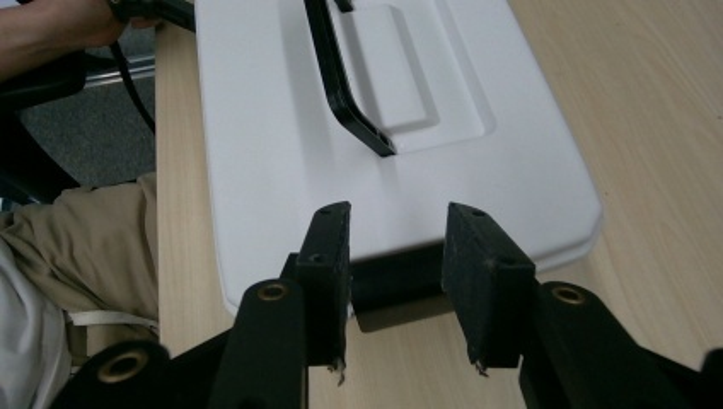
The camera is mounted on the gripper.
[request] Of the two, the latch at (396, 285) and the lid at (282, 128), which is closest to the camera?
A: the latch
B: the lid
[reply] A
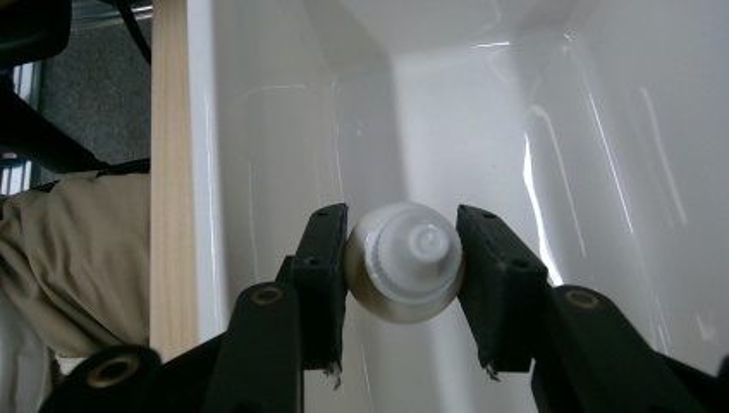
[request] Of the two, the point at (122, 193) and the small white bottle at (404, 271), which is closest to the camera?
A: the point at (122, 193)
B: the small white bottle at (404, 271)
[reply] B
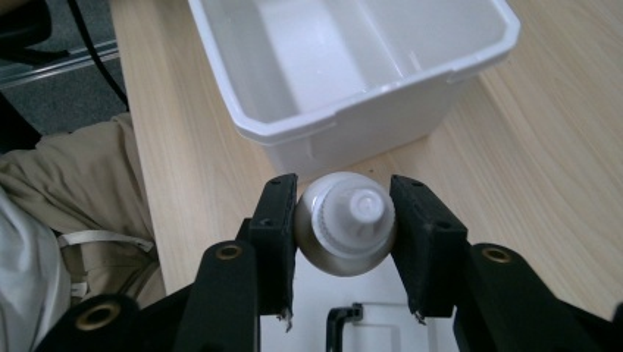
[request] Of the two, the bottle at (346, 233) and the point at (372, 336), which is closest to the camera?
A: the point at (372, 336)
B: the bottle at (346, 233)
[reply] B
